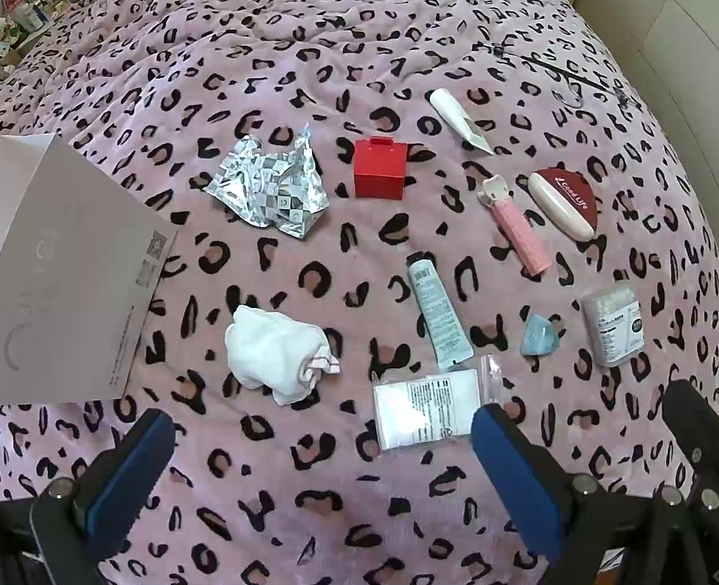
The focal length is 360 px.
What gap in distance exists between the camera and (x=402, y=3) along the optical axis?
49.8 centimetres

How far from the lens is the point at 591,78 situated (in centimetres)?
44.1

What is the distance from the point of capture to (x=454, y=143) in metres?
0.389

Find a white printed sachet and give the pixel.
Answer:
(428, 408)

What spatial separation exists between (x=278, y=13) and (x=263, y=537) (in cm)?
78.3

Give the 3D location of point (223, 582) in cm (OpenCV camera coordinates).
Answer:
(-14.1, 31.9, 28.0)

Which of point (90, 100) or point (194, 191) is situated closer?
point (194, 191)

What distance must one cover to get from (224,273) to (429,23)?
0.527m

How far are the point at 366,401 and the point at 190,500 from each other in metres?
0.219

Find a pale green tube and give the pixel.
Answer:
(437,311)

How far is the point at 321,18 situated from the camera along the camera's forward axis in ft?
1.566

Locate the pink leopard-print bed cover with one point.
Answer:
(275,58)

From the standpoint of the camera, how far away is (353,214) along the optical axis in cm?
37.1

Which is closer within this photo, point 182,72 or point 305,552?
point 305,552

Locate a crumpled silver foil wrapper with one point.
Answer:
(271,187)

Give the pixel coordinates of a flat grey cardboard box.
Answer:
(41,276)

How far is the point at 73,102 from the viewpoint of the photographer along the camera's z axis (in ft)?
1.563

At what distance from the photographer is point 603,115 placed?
1.337ft

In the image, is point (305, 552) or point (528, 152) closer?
point (305, 552)

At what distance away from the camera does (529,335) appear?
0.337 m

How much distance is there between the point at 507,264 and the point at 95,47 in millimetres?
948

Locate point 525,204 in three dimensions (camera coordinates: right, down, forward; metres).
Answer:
(0.189, -0.099, 0.370)

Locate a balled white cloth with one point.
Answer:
(275, 352)
